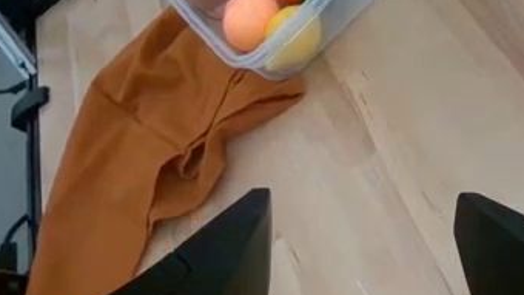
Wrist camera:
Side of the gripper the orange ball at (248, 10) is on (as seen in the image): left
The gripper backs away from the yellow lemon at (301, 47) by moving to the right.
